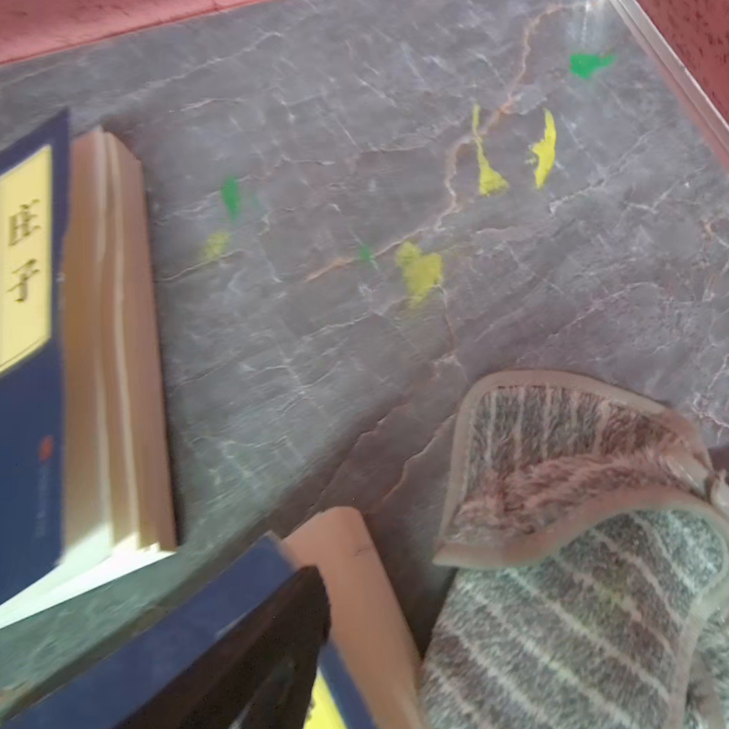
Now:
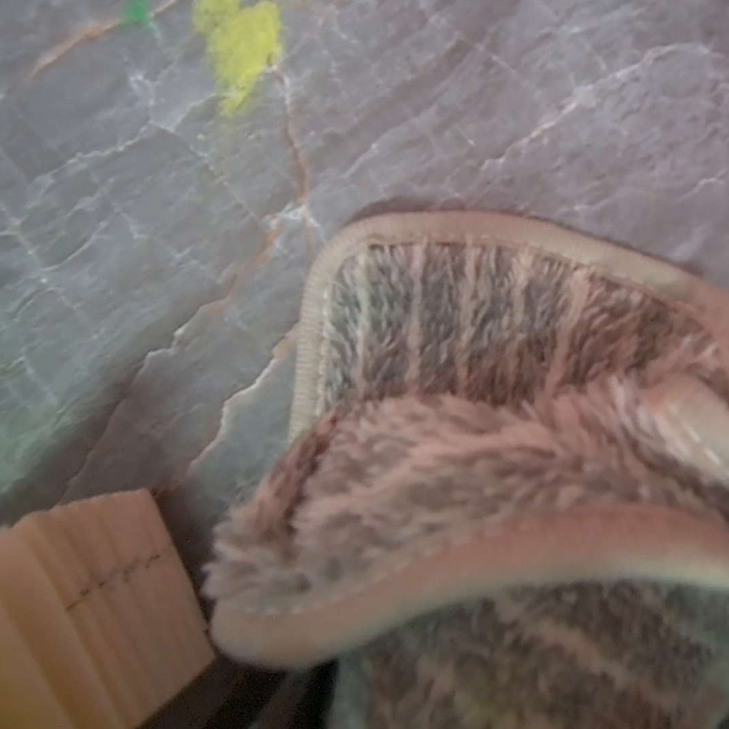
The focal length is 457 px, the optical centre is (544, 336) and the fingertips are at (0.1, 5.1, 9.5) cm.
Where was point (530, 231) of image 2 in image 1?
[578, 381]
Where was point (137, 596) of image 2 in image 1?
[366, 566]
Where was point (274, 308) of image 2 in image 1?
[435, 409]
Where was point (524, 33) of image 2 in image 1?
[567, 274]
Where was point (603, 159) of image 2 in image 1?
[609, 335]
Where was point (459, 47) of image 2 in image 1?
[534, 279]
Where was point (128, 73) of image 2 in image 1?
[358, 285]
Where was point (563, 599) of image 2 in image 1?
[633, 543]
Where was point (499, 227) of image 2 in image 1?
[562, 378]
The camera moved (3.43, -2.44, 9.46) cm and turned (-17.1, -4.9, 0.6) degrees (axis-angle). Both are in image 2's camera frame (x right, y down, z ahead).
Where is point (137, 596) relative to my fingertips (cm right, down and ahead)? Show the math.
Same point in image 1: (366, 566)
Lens distortion: small
Without the rotation = (366, 566) rotated by (17.1, 4.9, -0.6) degrees = (425, 411)
Parallax in x = 425 − 137 = 288 px
Pixels from centre = 425 − 544 = -119 px
Depth = (focal length × move right − pixels from centre × move ahead) / parallax = (457 × 3.43 − (-119) × 9.46) / 288 = (1567.51 − (-1125.74)) / 288 = 2693.25 / 288 = 9.4 cm
Right of the camera ≈ -8.4 cm
Down from the camera ≈ 5.0 cm
Offset = (right, down, depth) − fingertips = (-8.4, 5.0, 9.4) − (0.1, 5.1, 9.5) = (-8.5, -0.1, -0.1) cm
If I closed now, would that point be between the fingertips? no
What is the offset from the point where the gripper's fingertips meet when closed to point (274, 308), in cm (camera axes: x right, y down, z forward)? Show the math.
Same point in image 1: (435, 409)
Lens distortion: small
Without the rotation = (435, 409) rotated by (17.1, 4.9, -0.6) degrees = (476, 272)
Parallax in x = 476 − 274 = 202 px
Pixels from centre = 476 − 544 = -68 px
Depth = (focal length × move right − pixels from centre × move ahead) / parallax = (457 × 3.43 − (-68) × 9.46) / 202 = (1567.51 − (-643.28)) / 202 = 2210.79 / 202 = 10.9 cm
Right of the camera = (x − centre x) × depth / focal length = (274 − 544) × 10.9 / 457 = -6.4 cm
Down from the camera = (y − centre y) × depth / focal length = (308 − 336) × 10.9 / 457 = -0.7 cm
Offset = (right, down, depth) − fingertips = (-6.4, -0.7, 10.9) − (0.1, 5.1, 9.5) = (-6.5, -5.8, 1.4) cm
If I closed now, would that point be between the fingertips? no
